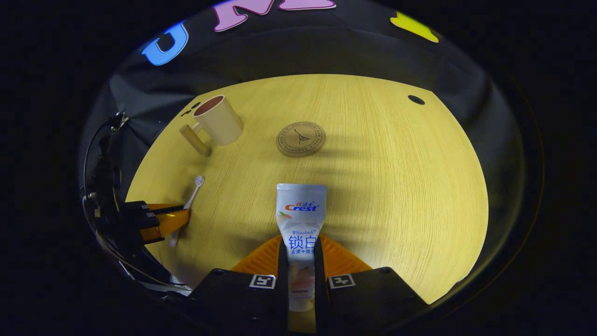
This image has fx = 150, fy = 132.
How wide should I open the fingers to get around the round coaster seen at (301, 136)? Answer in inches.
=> 3.8 inches
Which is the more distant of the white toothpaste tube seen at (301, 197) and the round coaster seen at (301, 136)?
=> the round coaster
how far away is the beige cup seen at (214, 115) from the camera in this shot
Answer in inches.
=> 9.5 inches
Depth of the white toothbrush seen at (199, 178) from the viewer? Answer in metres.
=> 0.272 metres
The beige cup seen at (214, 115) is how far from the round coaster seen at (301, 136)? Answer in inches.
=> 7.2 inches
